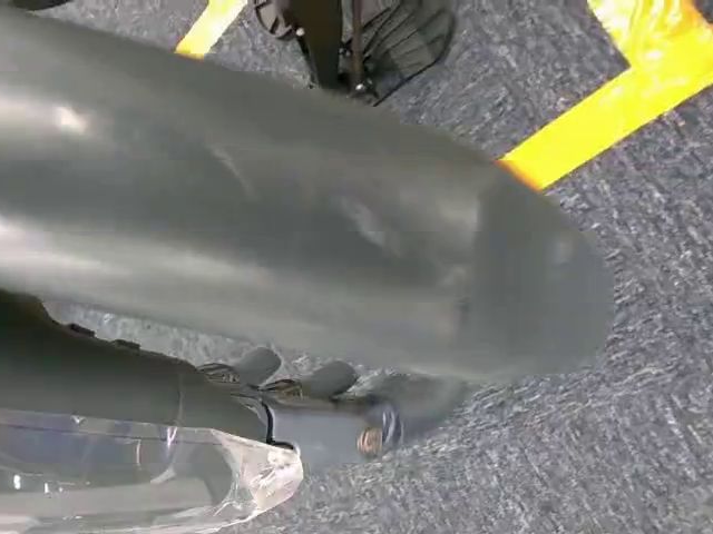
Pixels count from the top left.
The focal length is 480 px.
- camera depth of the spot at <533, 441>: 643 mm
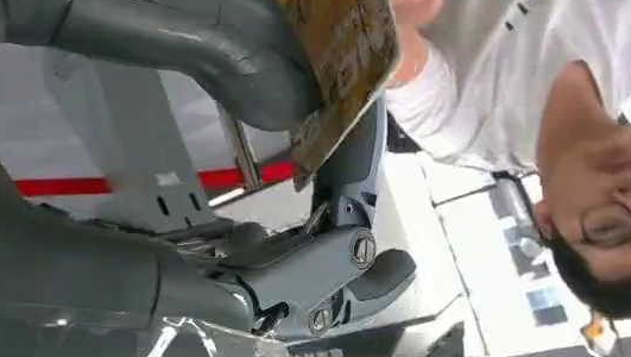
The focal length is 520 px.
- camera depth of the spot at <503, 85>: 685 mm
